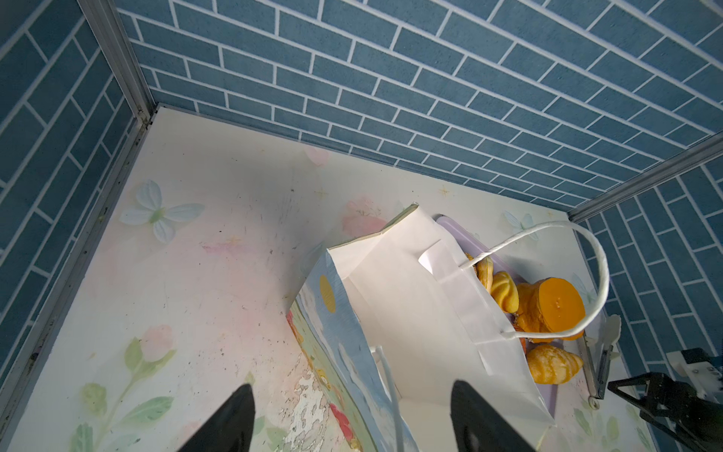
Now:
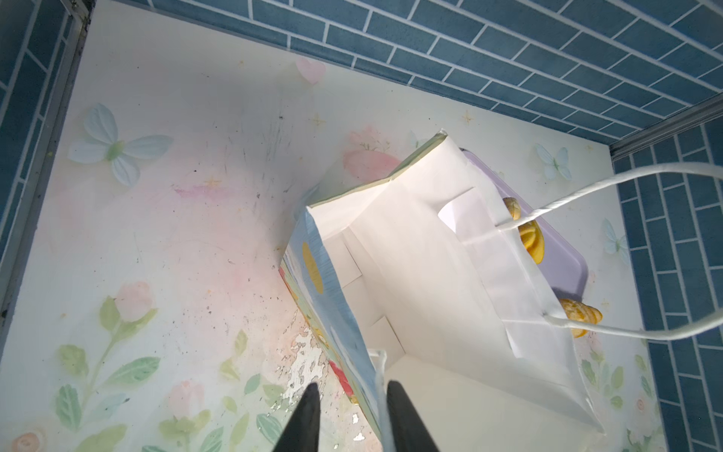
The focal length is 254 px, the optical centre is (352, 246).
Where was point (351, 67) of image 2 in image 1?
[349, 153]
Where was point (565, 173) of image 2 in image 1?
[532, 234]
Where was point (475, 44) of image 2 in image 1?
[443, 139]
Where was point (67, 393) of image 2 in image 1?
[83, 432]
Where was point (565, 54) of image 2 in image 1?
[513, 146]
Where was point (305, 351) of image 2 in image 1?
[308, 393]
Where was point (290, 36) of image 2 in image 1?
[302, 132]
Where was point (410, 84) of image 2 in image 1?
[396, 165]
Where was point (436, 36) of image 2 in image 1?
[414, 133]
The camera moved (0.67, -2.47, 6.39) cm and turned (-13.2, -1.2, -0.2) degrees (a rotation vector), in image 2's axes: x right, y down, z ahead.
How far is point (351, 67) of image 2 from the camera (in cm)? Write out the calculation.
Match in image 1: (349, 153)
Lens distortion: small, but non-square pixels can throw off triangulation
Estimated depth ≈ 50.1 cm
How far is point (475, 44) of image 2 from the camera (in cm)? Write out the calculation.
Match in image 1: (443, 139)
Lens distortion: small, but non-square pixels can throw off triangulation
Estimated depth ≈ 45.3 cm
